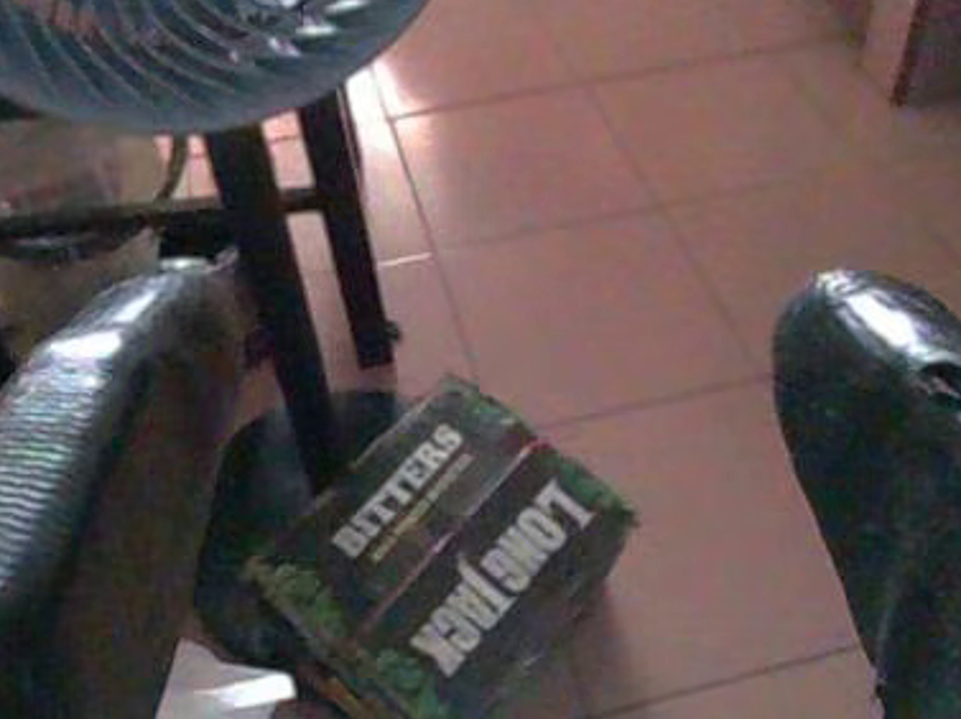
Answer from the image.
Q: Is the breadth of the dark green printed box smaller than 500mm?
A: yes
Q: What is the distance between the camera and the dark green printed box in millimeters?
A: around 705mm
